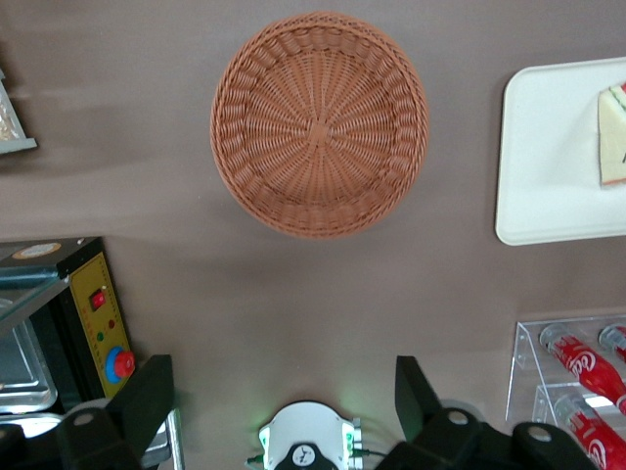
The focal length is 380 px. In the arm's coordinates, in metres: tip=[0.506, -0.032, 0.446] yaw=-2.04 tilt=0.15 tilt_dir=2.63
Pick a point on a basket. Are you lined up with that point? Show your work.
Basket: at (320, 112)
Going straight down, the gripper lands at: (307, 184)
Offset right in the picture ≈ 0.019 m
Offset up in the picture ≈ 0.105 m
Picture right, in the arm's axes = (cos(yaw), sin(yaw)) = (cos(-2.04), sin(-2.04)) = (-0.452, -0.892)
Picture up, in the arm's axes = (-sin(yaw), cos(yaw)) = (0.892, -0.452)
Move = offset right * picture right + offset up * picture up = 0.019 * (-0.452, -0.892) + 0.105 * (0.892, -0.452) = (0.085, -0.064) m
Target = tip + move = (0.506, -0.032) + (0.085, -0.064) = (0.591, -0.096) m
Length of the move = sqrt(0.085^2 + (-0.064)^2) = 0.106 m
Lined up (within 0.02 m)? 0.106 >= 0.02, so no
